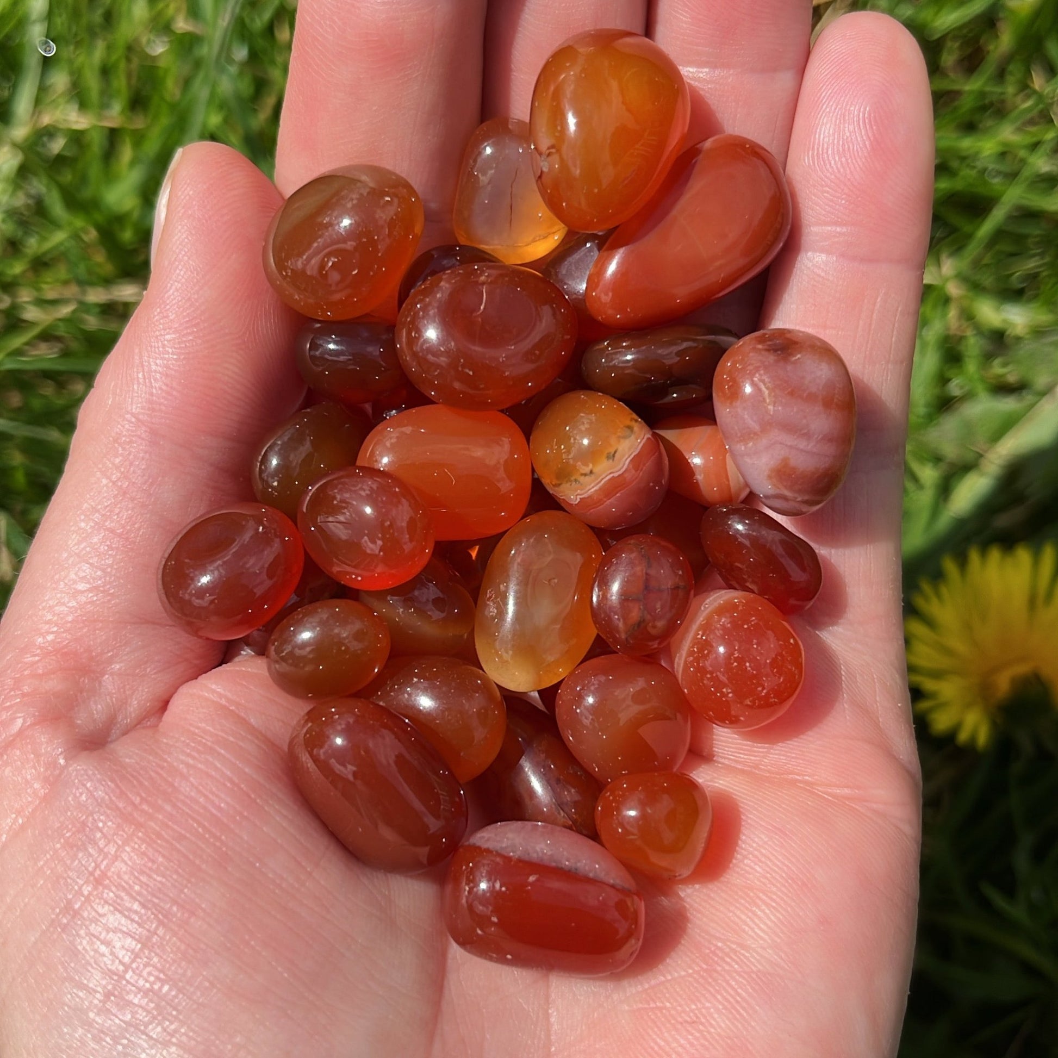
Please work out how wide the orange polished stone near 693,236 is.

1.3 centimeters

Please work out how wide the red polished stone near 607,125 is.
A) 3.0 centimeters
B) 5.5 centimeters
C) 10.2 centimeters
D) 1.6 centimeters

D

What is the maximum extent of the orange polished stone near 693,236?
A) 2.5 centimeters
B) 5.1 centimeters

A

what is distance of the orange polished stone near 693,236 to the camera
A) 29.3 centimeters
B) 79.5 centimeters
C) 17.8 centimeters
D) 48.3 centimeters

C

